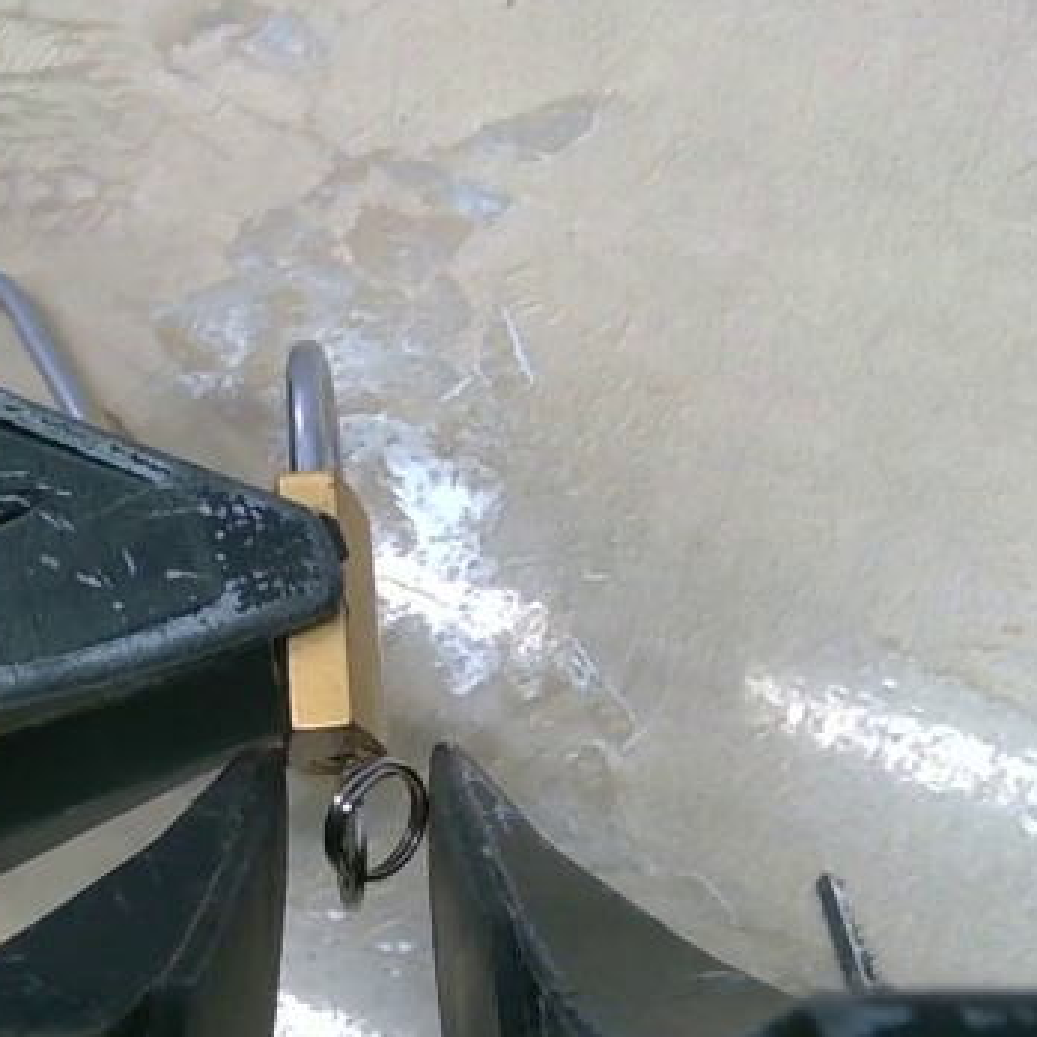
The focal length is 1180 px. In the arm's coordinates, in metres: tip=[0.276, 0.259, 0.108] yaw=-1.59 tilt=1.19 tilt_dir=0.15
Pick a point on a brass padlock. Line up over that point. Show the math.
Brass padlock: pixel (335, 701)
Going straight down, the gripper lands at: (352, 772)
Error right in the picture: about 0.007 m
Error up in the picture: about 0.004 m
Picture right, in the arm's axes = (cos(yaw), sin(yaw)) = (cos(-1.59), sin(-1.59)) = (-0.019, -1.000)
Picture up, in the arm's axes = (-sin(yaw), cos(yaw)) = (1.000, -0.019)
Move = error right * picture right + error up * picture up = 0.007 * (-0.019, -1.000) + 0.004 * (1.000, -0.019) = (0.004, -0.007) m
New position = tip + move = (0.276, 0.259) + (0.004, -0.007) = (0.280, 0.252) m
Distance to move = sqrt(0.004^2 + (-0.007)^2) = 0.008 m
Lined up already (within 0.02 m)? 0.008 < 0.02, so yes
